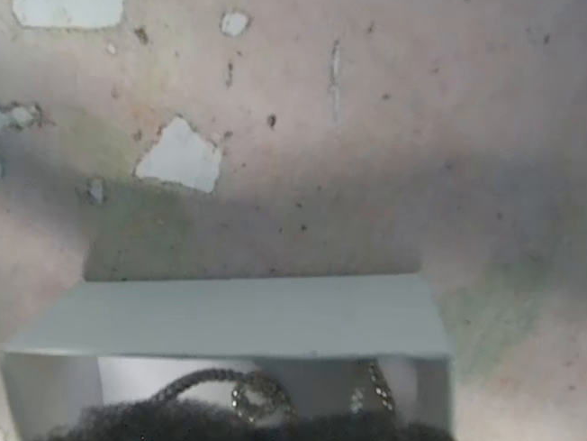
(1) Can you measure the surface at <451, 16> to the surface at <80, 63> (inches)? Answer in a sentence.
Solution: The distance of the surface at <451, 16> from the surface at <80, 63> is about 2.6 inches.
(2) Checking: how far is the surface at <451, 16> from my camera right now (inches)? Answer in a sentence.
Solution: The camera depth at the surface at <451, 16> is 4.2 inches.
(3) Tell me the distance between the camera and the surface at <472, 22>. (in inches) Answer in a sentence.
Solution: The surface at <472, 22> has a depth from the camera of 4.2 inches.
(4) From the camera, how far is the surface at <483, 240> (inches)? Answer in a sentence.
Solution: Seen from the camera, the surface at <483, 240> lies at a depth of 4.6 inches.
(5) What's the distance between the surface at <569, 312> and the surface at <9, 1> (inches)? Answer in a sentence.
Solution: The surface at <9, 1> lies at a distance from the surface at <569, 312> of about 4.6 inches.
(6) Depth reading at the surface at <65, 41> (inches)? Answer in a sentence.
Solution: The distance between the lens and the surface at <65, 41> is 4.4 inches.
(7) The surface at <65, 41> to the surface at <472, 22>, how far (inches)? Answer in a sentence.
Solution: A straight line from the surface at <65, 41> to the surface at <472, 22> would be 2.9 inches long.
